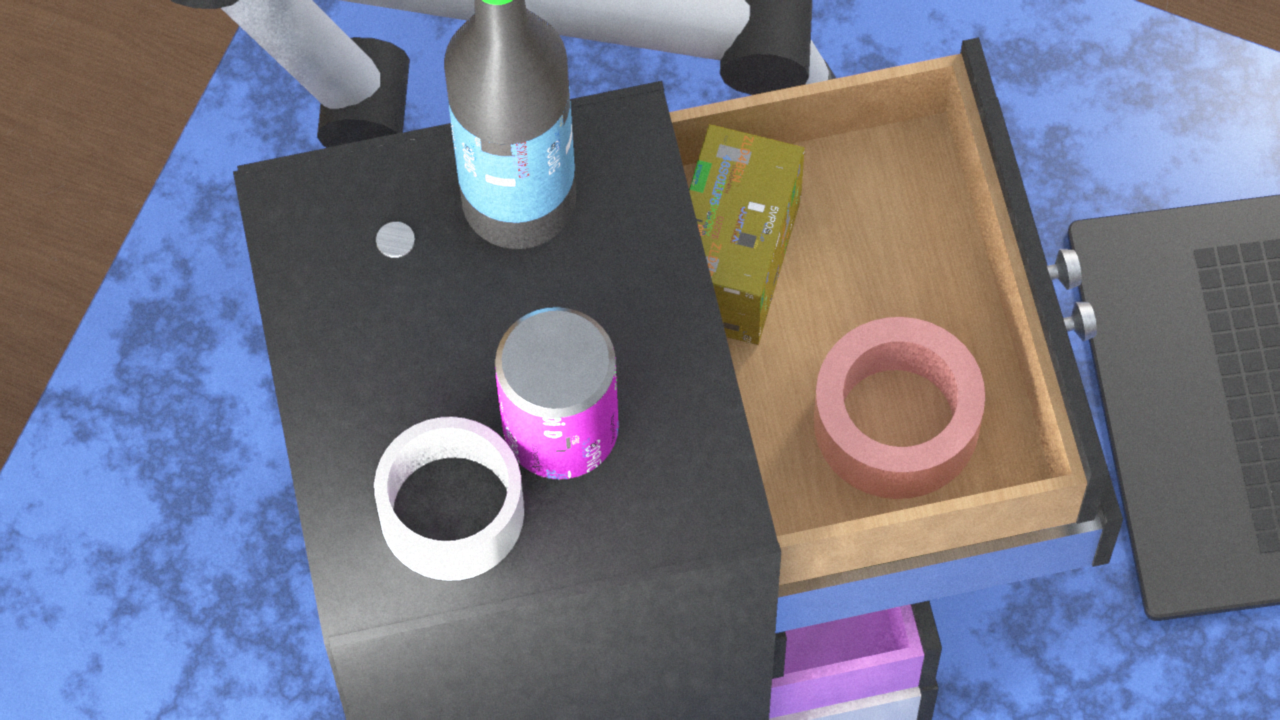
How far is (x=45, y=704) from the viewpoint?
2.672 metres

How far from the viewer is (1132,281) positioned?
2.792m

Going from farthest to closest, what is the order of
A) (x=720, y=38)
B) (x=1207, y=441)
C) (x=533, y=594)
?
(x=1207, y=441) → (x=720, y=38) → (x=533, y=594)

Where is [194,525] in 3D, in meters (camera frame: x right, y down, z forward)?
(-0.350, 0.130, 2.730)

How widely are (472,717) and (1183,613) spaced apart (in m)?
0.621

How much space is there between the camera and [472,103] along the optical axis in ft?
6.947

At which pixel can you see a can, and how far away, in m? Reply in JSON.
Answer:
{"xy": [558, 392], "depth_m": 2.127}

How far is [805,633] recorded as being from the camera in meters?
2.577

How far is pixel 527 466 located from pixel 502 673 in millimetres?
162

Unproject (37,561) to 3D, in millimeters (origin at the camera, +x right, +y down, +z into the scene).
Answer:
(-472, 158, 2719)

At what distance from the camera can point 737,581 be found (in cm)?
223.3

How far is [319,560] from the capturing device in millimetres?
2202

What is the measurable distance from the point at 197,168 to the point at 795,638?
26.13 inches

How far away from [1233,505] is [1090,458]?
20.23 inches

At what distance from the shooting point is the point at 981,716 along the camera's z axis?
2659 mm

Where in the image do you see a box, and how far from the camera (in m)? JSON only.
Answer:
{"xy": [745, 221], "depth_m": 2.307}

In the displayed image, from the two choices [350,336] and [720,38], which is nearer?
[350,336]

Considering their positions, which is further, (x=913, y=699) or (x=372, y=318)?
(x=913, y=699)

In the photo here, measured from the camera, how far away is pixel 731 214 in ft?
7.577
